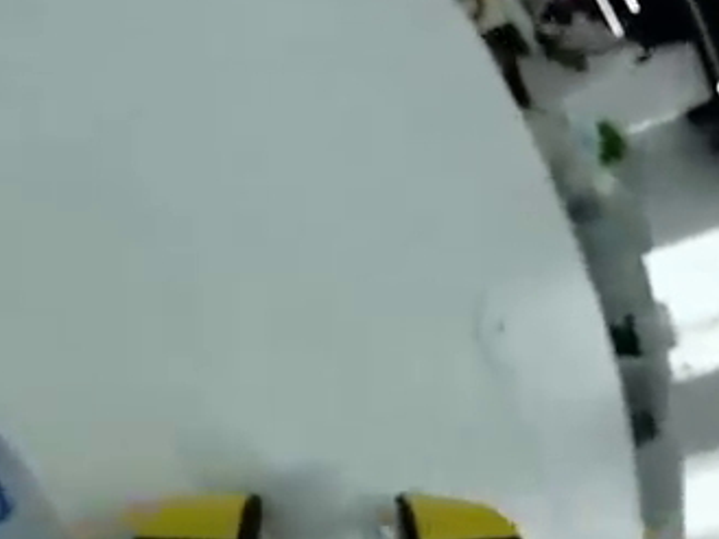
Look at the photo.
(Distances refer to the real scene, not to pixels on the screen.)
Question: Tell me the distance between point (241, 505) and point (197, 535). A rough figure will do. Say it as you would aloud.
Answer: sixteen millimetres

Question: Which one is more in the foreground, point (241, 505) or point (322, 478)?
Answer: point (241, 505)

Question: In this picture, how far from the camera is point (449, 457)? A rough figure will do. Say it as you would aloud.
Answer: two hundred twenty millimetres

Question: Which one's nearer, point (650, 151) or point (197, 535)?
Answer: point (197, 535)

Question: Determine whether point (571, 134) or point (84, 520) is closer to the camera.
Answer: point (84, 520)

